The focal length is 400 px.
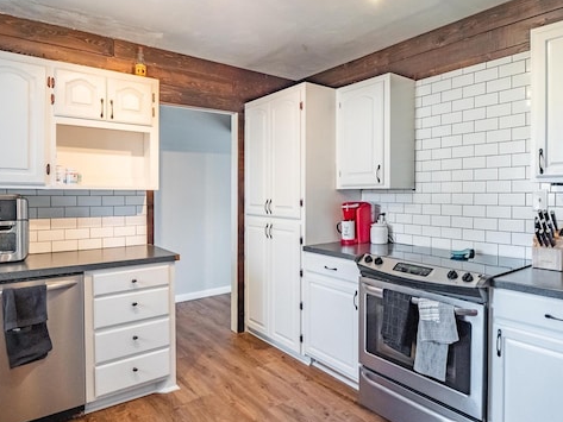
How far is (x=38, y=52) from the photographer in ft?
9.47

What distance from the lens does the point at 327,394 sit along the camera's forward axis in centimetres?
270

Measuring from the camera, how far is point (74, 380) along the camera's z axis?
2472 mm

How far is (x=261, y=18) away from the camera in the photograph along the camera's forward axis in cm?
271

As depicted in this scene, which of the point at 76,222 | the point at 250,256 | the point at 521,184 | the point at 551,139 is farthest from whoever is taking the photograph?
the point at 250,256

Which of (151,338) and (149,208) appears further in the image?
(149,208)

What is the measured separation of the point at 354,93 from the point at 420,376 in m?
2.04

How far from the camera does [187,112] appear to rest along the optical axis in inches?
176

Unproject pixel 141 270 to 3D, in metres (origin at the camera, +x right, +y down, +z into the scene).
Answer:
(-0.89, 0.38, 2.67)

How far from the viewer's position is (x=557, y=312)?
1612 millimetres

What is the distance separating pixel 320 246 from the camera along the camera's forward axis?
120 inches

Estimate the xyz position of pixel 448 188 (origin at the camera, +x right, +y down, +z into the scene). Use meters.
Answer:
(1.19, -0.16, 2.75)

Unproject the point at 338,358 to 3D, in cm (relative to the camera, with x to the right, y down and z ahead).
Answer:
(41, 104, 282)

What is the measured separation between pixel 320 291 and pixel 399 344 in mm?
879

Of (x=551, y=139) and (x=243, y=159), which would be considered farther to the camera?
(x=243, y=159)

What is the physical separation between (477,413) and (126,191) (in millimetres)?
2766

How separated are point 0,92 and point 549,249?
326 cm

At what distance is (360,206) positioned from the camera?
3235 mm

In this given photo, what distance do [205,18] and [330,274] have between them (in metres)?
1.96

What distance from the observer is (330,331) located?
2878 millimetres

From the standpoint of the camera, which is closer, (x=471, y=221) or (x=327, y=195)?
(x=471, y=221)

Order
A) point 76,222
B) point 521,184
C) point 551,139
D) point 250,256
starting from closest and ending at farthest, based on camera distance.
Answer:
point 551,139, point 521,184, point 76,222, point 250,256

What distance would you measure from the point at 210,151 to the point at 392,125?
2.76m
